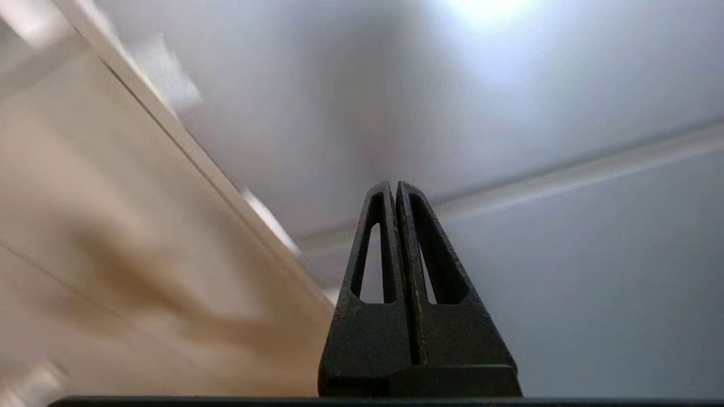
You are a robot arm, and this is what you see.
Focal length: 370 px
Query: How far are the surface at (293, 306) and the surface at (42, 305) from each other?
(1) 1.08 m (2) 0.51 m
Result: 2
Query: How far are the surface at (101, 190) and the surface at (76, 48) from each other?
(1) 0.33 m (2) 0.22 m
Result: 2
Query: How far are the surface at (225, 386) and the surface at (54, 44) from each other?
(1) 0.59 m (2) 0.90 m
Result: 2
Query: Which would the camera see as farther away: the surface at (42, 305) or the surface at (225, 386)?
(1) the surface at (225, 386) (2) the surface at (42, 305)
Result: 1
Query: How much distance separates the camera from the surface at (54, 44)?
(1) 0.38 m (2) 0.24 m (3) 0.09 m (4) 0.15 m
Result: 1
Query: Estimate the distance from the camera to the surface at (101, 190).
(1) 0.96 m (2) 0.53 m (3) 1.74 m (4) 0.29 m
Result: 2
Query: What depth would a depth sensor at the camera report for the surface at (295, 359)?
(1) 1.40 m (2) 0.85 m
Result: 2
